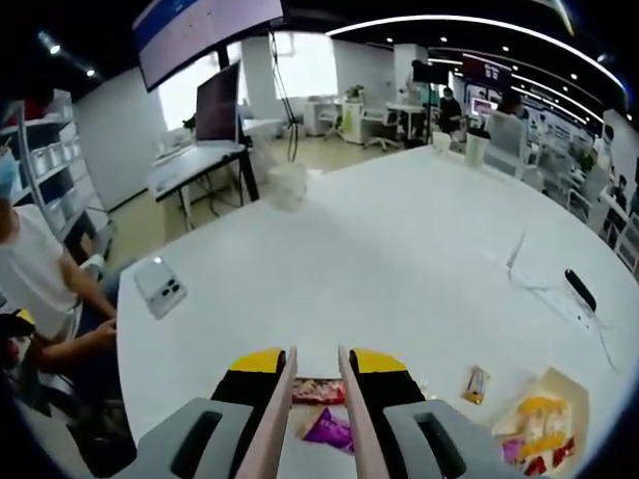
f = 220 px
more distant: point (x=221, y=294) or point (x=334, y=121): point (x=334, y=121)
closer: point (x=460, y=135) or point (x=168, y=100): point (x=168, y=100)
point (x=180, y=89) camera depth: 2.68m
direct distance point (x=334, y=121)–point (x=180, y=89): 3.01m
